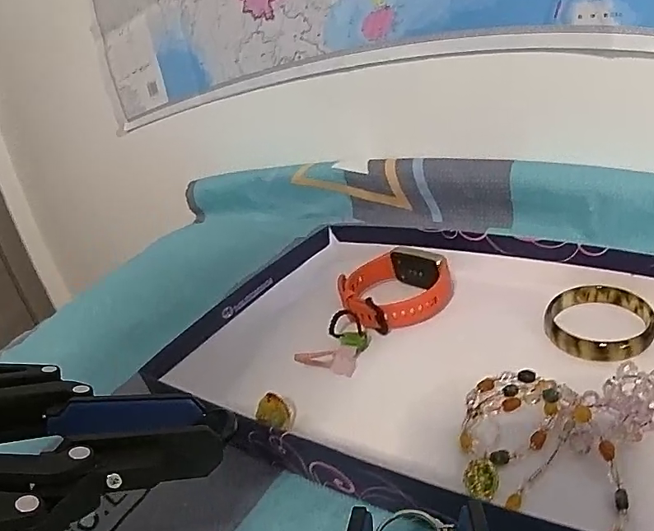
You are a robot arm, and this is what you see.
### Check whether the distance from the camera to the spot at (x=91, y=312) is below 14 in.
Options: Yes | No
No

### what is the distance from camera to the spot at (x=116, y=76) minus the distance to the spot at (x=450, y=271)
Options: 32.5 in | 15.6 in
15.6 in

### What's nearer the camera in this picture, the spot at (x=56, y=361) or the spot at (x=35, y=100)?
Options: the spot at (x=56, y=361) | the spot at (x=35, y=100)
the spot at (x=56, y=361)

### Tell me how far it is between the spot at (x=651, y=475) and the spot at (x=91, y=312).
Options: 40.5 in | 19.1 in | 86.0 in
19.1 in

### How distant is the spot at (x=35, y=100) from the spot at (x=116, y=76)?
Options: 3.5 in | 16.7 in | 1.6 in | 7.7 in
16.7 in

### Check whether the spot at (x=651, y=475) lies at a greater depth than the spot at (x=436, y=459).
Options: Yes | No
No

